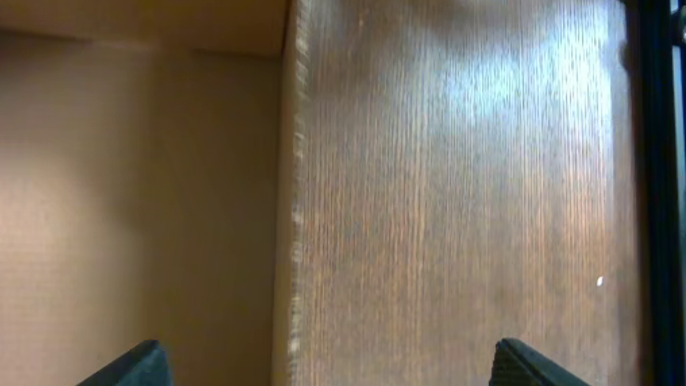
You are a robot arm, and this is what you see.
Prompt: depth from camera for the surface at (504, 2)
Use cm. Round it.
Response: around 26 cm

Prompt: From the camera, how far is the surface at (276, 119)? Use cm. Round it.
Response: around 22 cm

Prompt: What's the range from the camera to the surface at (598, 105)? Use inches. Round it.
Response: around 11 in

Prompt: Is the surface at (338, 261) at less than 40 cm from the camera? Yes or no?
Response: yes

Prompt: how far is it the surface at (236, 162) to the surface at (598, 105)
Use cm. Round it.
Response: around 22 cm

